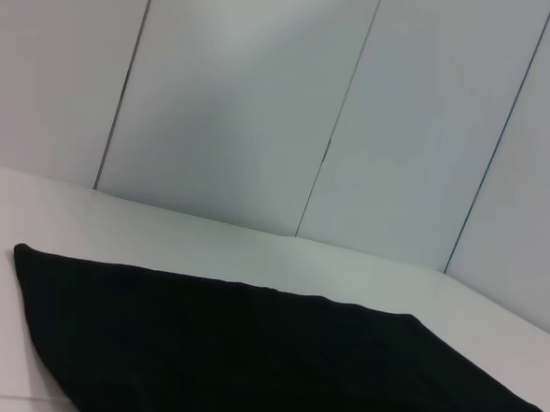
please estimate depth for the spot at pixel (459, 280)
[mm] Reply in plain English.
1213 mm, roughly.
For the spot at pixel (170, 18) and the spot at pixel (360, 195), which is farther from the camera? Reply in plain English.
My answer is the spot at pixel (360, 195).
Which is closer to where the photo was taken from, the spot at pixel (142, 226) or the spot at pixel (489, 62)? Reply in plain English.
Pretty sure it's the spot at pixel (142, 226).
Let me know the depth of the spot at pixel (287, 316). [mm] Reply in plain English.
630 mm.
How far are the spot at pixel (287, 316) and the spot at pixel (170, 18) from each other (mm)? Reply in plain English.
About 509 mm, straight-line.
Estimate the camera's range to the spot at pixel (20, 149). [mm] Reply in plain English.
Close to 844 mm.
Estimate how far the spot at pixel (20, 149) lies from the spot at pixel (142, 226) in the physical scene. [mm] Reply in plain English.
Somewhere around 227 mm.
